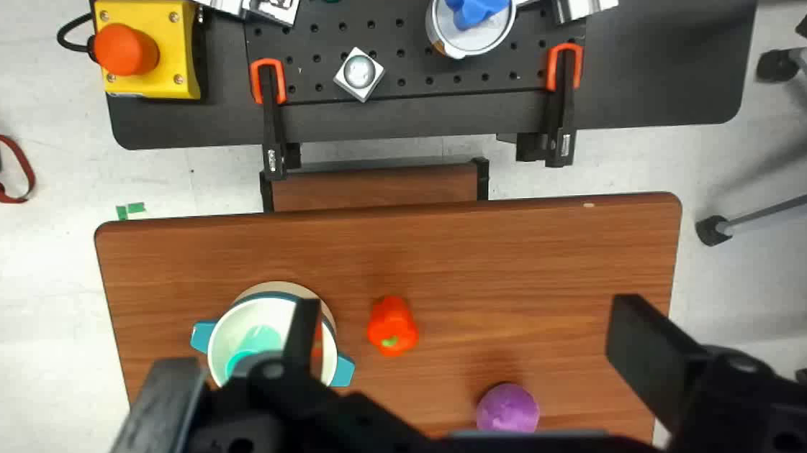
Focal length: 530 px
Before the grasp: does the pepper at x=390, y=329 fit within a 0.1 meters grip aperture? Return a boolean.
True

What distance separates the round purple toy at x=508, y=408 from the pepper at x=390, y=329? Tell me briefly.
Between the round purple toy at x=508, y=408 and the pepper at x=390, y=329, the distance is 0.160 meters.

